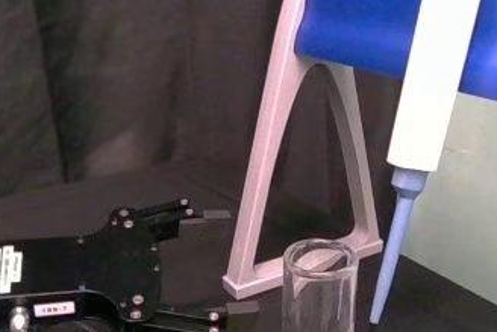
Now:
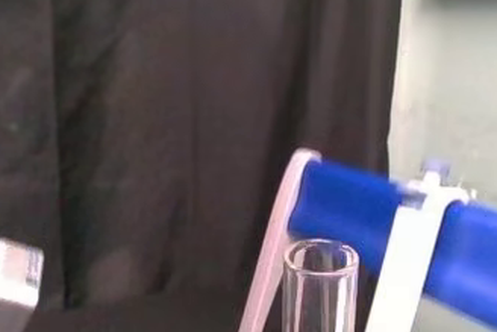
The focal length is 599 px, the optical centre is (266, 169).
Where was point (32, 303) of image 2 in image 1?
out of view
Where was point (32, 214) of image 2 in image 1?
[15, 79]
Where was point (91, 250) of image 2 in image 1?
[86, 119]
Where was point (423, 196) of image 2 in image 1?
out of view
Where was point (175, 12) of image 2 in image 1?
out of view
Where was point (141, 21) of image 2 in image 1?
out of view
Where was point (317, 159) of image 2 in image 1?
out of view
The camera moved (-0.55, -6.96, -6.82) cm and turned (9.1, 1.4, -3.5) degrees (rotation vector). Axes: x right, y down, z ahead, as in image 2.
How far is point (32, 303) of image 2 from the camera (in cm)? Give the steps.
Match in image 1: out of view, so can't triangulate
Depth ≈ 29.8 cm
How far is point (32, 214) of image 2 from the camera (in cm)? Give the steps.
Match in image 1: (15, 79)
Lens distortion: small
Corrected for the turn = (15, 79) rotated by (-9.1, -1.4, 3.5) degrees = (4, 159)
Parallax in y = 159 - 214 = -55 px
Pixels from centre = 159 - 169 = -10 px
Depth = (focal length · move down - pixels from centre · move ahead) / parallax = (599 · (-6.96) - (-10) · (-6.82)) / (-55) = (-4169.04 - 68.2) / (-55) = -4237.24 / (-55) = 77.0 cm
